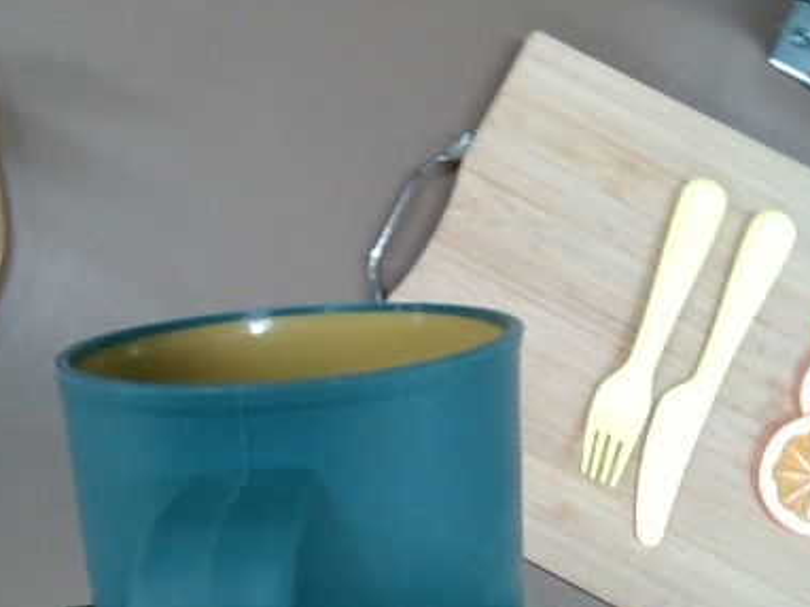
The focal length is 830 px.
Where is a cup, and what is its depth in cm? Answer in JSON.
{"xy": [295, 472], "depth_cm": 10.8}
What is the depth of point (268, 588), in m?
0.098
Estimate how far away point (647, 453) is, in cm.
38.6
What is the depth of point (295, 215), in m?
0.422
